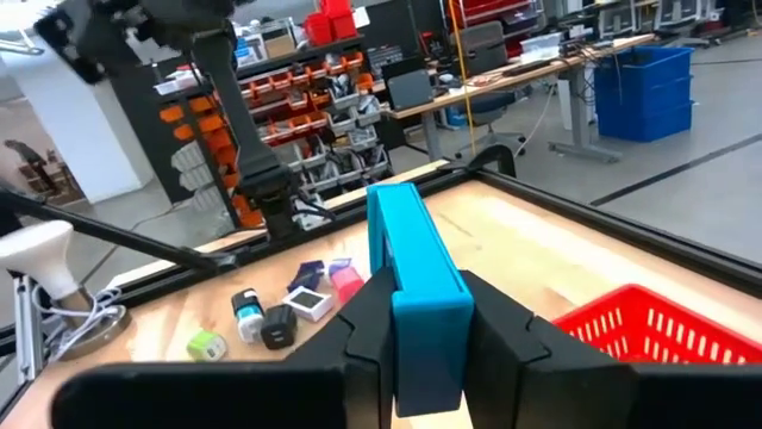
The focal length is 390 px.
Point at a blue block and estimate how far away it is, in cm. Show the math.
Location: (432, 302)
Opposite edges: (391, 302), (466, 288)
Apparent size = sqrt((466 - 391)^2 + (302 - 288)^2) = 76 px
Actual size ≈ 1.6 cm
Distance = focal length * actual size / apparent size = 390 * 1.6 / 76 = 8.2 cm
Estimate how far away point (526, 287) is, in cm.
41.0
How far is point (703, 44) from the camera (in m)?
4.945
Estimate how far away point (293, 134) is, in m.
2.221
